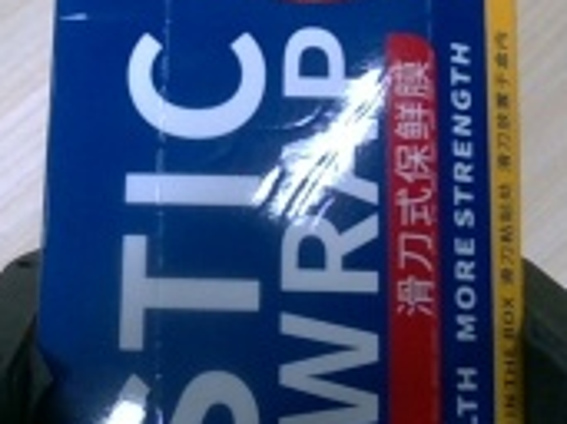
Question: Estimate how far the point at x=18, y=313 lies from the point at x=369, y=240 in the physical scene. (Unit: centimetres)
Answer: about 4.1 centimeters

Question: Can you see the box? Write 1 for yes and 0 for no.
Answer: 1

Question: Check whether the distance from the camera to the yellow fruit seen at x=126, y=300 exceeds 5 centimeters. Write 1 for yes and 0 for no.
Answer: I can't see the yellow fruit here.

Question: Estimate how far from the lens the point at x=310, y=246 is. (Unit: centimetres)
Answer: about 8.1 centimeters

